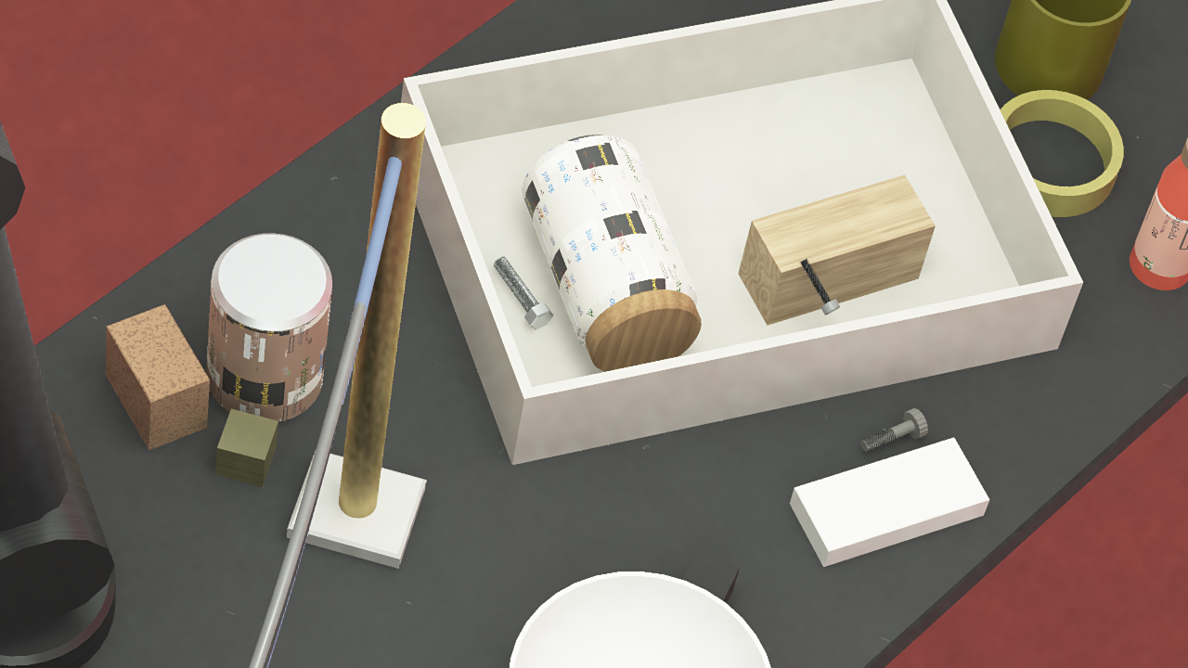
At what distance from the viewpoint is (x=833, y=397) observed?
2.377 metres

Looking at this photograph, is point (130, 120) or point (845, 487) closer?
point (845, 487)

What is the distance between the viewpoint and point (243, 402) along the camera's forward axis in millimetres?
2292

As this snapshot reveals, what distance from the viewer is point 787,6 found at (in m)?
2.566

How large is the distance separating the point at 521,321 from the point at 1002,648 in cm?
110.7

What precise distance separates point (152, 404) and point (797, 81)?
54.0 centimetres

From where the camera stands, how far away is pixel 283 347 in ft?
7.356

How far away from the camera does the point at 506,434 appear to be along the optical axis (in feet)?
7.600

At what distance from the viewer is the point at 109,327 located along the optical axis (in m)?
2.275

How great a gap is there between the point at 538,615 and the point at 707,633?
0.108 m

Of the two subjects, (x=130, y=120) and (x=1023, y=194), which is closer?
(x=1023, y=194)

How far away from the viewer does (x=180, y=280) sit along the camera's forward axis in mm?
2369

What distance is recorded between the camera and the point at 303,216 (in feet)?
7.909

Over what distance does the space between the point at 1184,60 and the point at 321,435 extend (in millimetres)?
846

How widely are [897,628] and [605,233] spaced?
31.1 centimetres

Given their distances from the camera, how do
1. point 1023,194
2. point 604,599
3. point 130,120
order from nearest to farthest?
point 604,599 → point 1023,194 → point 130,120

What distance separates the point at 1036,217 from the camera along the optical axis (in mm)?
2394

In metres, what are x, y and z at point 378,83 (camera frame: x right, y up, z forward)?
(-0.215, 0.251, 3.654)

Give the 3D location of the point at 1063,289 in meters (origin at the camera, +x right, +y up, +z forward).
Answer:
(0.302, 0.029, 2.358)

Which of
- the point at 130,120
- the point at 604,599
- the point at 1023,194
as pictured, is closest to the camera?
the point at 604,599

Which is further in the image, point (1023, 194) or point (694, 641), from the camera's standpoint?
point (1023, 194)

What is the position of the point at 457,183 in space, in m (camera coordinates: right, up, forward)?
(-0.091, 0.100, 2.438)

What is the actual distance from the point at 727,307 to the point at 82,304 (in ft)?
3.930
